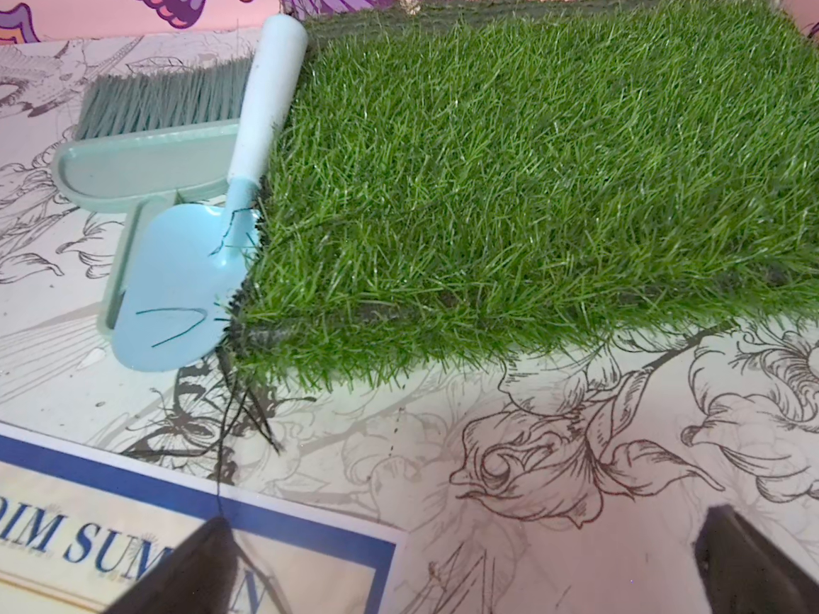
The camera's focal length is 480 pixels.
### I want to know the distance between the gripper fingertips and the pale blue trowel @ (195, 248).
190 mm

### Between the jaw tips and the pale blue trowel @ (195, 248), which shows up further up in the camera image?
the pale blue trowel @ (195, 248)

